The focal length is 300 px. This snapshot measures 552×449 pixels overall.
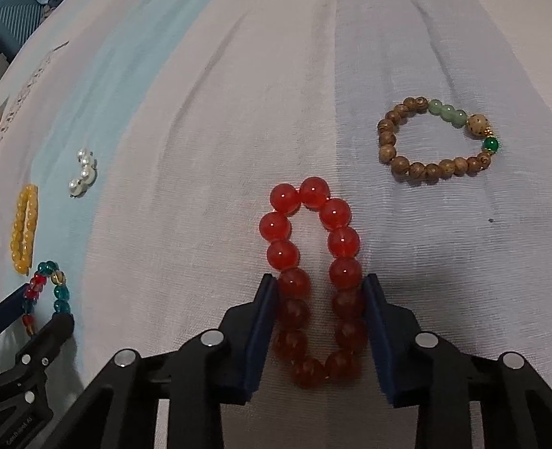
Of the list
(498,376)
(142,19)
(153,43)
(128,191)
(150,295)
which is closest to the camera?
(498,376)

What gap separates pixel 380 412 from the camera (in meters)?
0.098

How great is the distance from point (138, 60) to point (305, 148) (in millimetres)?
207

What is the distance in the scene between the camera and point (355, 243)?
11.8 cm

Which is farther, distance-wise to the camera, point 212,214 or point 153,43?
point 153,43

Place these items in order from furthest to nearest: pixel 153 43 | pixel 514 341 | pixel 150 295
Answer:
pixel 153 43 > pixel 150 295 > pixel 514 341

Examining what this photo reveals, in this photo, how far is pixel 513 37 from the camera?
0.142 m

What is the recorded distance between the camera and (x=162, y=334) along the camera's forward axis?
132 mm

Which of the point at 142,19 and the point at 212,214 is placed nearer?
the point at 212,214

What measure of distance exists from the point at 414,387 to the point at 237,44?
0.765ft

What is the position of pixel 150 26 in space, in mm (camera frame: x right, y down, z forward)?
(-151, -215, 257)

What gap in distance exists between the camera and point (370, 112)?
14.3cm

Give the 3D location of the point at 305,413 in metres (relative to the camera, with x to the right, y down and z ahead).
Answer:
(0.009, 0.079, 0.105)

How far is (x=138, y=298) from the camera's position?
14.1cm

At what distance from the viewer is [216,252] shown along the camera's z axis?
5.43 inches

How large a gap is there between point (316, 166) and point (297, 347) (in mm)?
83

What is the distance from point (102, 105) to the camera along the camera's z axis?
0.214 meters

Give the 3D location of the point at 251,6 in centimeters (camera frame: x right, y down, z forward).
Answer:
(-3.2, -20.0, 22.0)

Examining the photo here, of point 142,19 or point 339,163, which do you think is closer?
point 339,163

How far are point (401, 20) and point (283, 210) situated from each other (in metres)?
0.177

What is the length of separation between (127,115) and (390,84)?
0.613 ft

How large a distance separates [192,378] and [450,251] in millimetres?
110

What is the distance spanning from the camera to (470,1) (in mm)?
168
